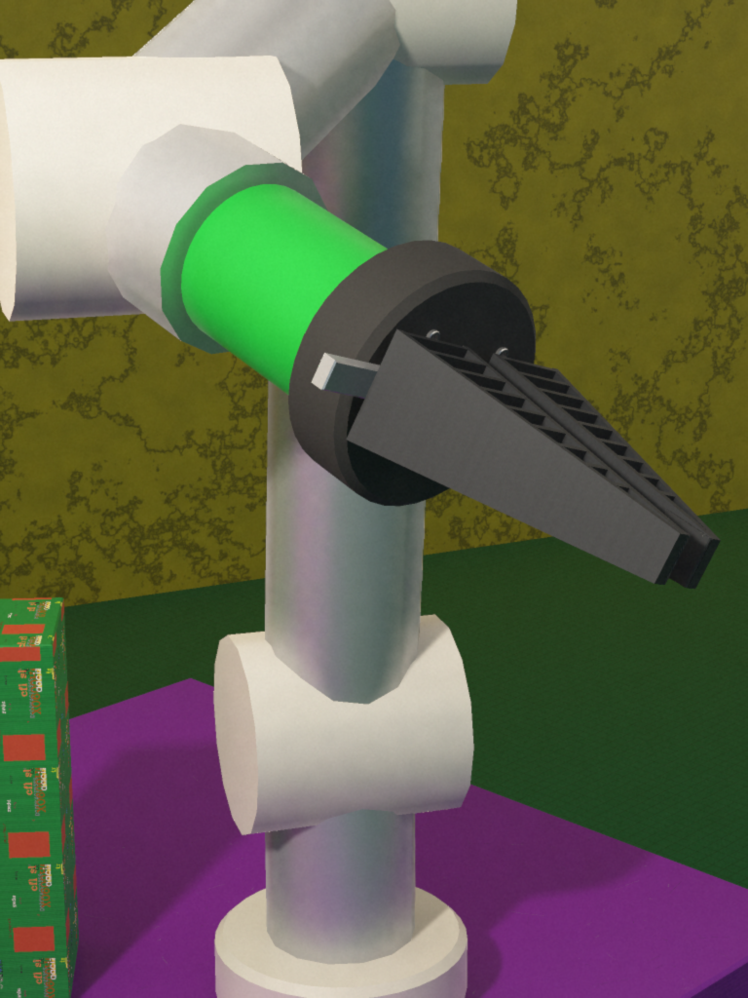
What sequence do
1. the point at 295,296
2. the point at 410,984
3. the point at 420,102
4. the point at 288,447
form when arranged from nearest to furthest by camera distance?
the point at 295,296 < the point at 420,102 < the point at 288,447 < the point at 410,984

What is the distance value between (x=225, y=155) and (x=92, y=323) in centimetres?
289.7

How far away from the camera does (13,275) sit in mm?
728

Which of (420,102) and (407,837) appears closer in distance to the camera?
(420,102)

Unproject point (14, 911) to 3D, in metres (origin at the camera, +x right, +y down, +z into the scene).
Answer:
(-0.174, 0.199, 0.988)

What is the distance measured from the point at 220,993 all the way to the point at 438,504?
2.972 m

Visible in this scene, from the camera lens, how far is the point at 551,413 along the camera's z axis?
0.629m

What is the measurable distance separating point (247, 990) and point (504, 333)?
17.21 inches

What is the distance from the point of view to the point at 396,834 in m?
0.971

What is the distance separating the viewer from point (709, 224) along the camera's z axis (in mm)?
4060

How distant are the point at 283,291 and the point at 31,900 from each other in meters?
0.438

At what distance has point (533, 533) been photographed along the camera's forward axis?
406.3cm

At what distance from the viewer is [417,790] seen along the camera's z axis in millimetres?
953

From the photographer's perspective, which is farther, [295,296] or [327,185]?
[327,185]

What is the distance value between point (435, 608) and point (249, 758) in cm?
272.9

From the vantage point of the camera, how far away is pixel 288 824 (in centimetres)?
95.0

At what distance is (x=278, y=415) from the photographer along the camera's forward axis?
90.0cm

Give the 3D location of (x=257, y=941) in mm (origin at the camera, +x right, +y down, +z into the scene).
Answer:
(-57, 216, 997)

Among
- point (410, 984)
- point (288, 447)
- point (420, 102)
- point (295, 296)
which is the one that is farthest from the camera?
point (410, 984)

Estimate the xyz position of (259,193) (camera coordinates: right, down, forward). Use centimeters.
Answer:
(-3.9, -10.4, 69.7)

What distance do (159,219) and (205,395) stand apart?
2999 millimetres

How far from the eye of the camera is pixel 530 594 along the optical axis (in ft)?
12.249

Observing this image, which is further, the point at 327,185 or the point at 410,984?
the point at 410,984
